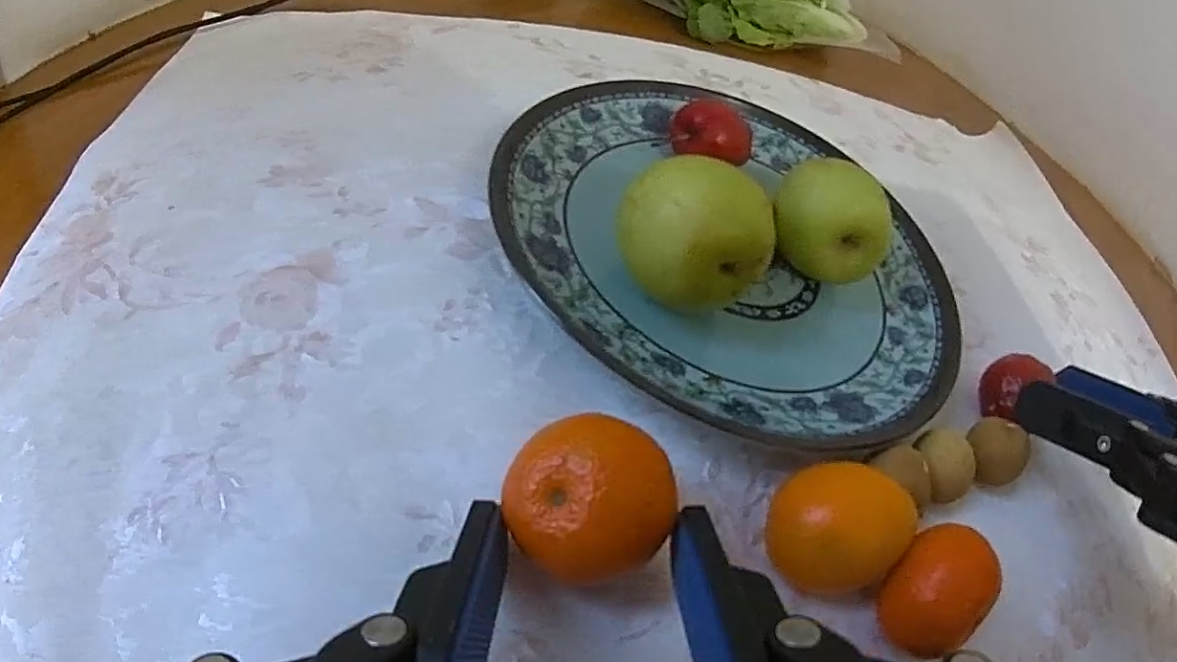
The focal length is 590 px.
If the round blue patterned plate at pixel (810, 401) were shoved to the left across the picture, would it head toward the edge or the middle?
the middle
If I tell someone to run a cable straight from the camera to one object, which needs more cable, the big round orange at pixel (589, 496) or the small red fruit at pixel (709, 130)?
the small red fruit
